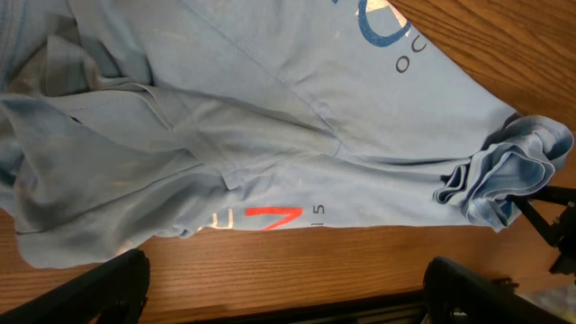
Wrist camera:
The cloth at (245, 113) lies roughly 13.7 cm from the fingertips.
